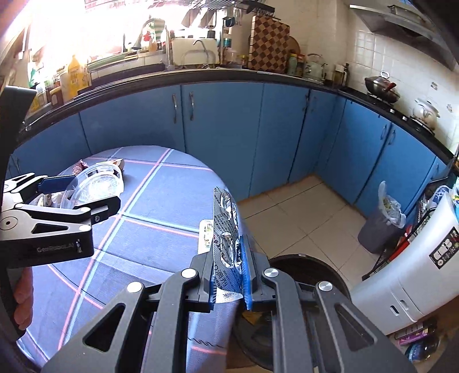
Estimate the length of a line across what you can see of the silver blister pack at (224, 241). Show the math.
True size ≈ 1.7 cm
Endpoints: (212, 242), (240, 240)
Size in the image = √((240 − 212)² + (242 − 240)²) = 28 px
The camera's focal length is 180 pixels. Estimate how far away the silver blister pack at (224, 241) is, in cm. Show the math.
Depth = focal length × true size / size in the image = 180 × 1.7 / 28 = 10.9 cm
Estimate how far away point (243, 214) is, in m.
1.083
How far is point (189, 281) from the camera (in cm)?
7.1
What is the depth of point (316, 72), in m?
1.037
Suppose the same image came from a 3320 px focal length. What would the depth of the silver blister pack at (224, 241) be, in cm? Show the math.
Depth = focal length × true size / size in the image = 3320 × 1.7 / 28 = 201.6 cm
